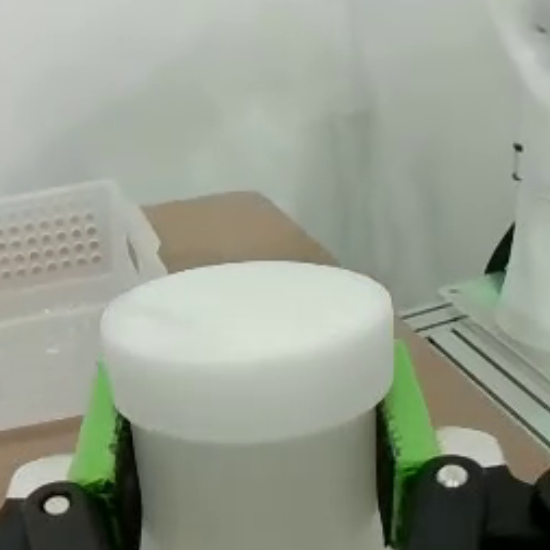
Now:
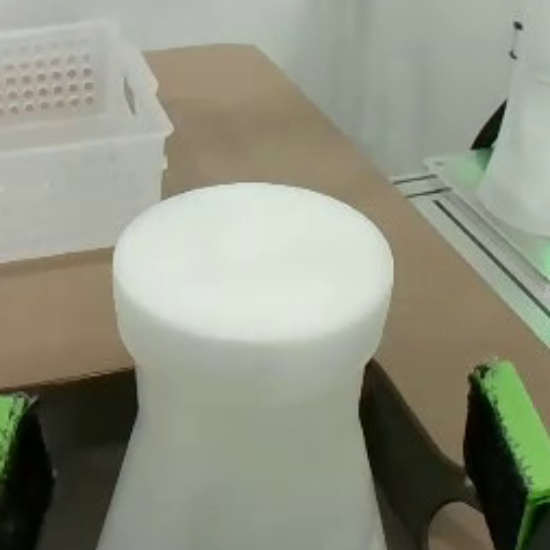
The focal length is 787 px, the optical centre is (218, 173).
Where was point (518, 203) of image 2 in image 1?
[535, 323]
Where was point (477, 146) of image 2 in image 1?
[490, 271]
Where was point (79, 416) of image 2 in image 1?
out of view
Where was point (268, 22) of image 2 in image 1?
[274, 166]
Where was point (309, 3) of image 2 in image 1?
[313, 143]
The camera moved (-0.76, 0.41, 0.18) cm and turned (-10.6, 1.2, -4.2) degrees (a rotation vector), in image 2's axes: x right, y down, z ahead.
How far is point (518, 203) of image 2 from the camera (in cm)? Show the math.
Match in image 1: (535, 323)
Lens distortion: too large to triangulate
Depth ≈ 71.4 cm
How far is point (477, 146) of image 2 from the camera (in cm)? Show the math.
Match in image 1: (490, 271)
Lens distortion: too large to triangulate
Depth ≈ 82.8 cm
